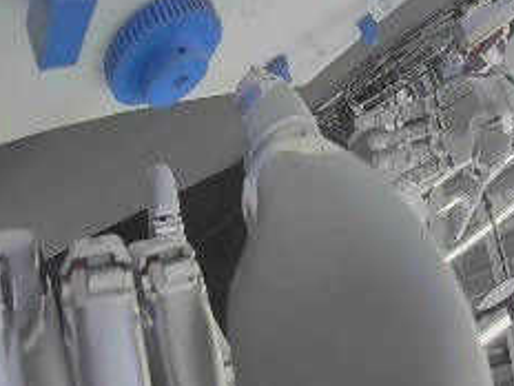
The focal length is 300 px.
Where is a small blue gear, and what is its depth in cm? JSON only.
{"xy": [160, 54], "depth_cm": 12.1}
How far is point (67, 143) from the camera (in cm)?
17.6
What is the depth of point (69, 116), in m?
0.14
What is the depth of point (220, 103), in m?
0.29
